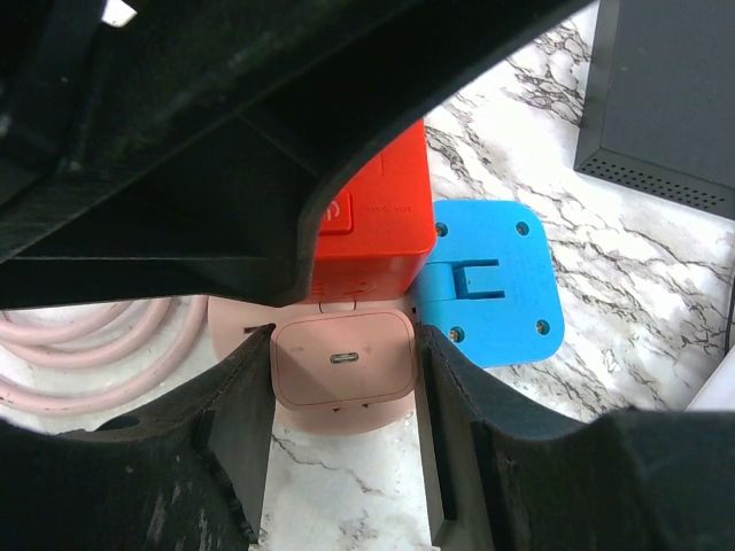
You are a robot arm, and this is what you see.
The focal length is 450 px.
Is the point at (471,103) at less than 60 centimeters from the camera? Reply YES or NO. YES
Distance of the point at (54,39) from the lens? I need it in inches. 1.7
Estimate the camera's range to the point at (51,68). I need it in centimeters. 4.2
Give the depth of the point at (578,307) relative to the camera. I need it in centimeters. 22.0
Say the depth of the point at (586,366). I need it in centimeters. 21.4
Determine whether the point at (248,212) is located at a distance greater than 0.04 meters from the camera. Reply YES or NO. YES
